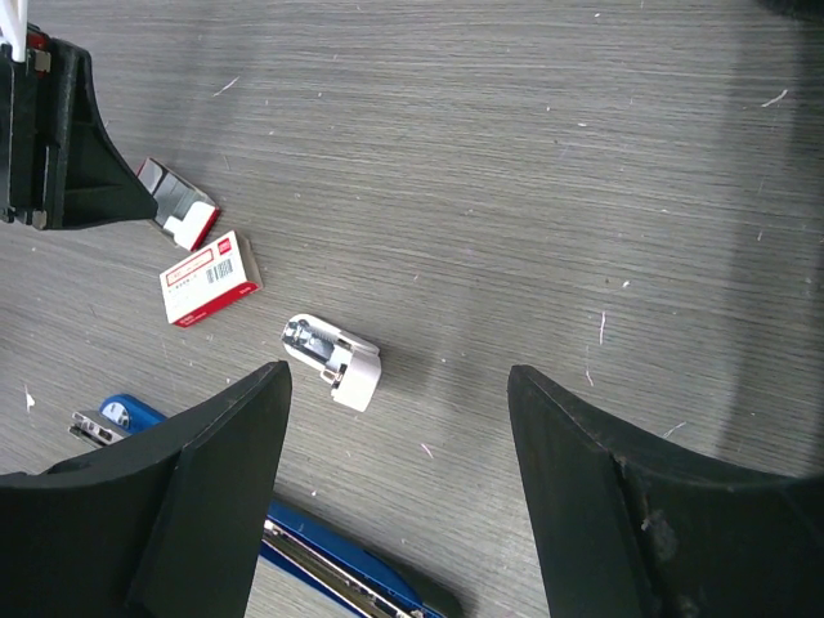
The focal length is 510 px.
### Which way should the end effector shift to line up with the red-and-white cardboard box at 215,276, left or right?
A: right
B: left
B

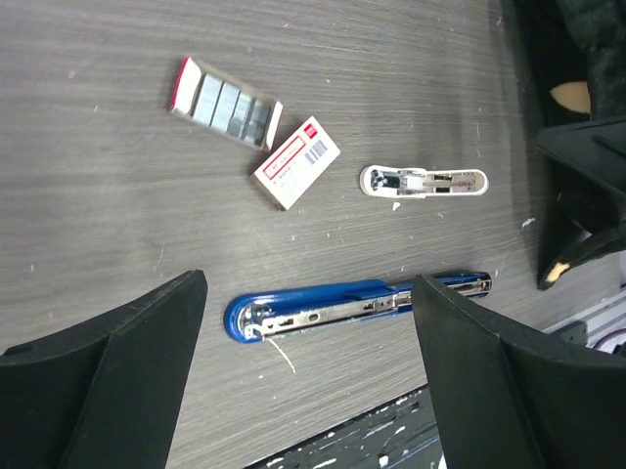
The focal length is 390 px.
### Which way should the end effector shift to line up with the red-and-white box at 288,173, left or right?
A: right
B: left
B

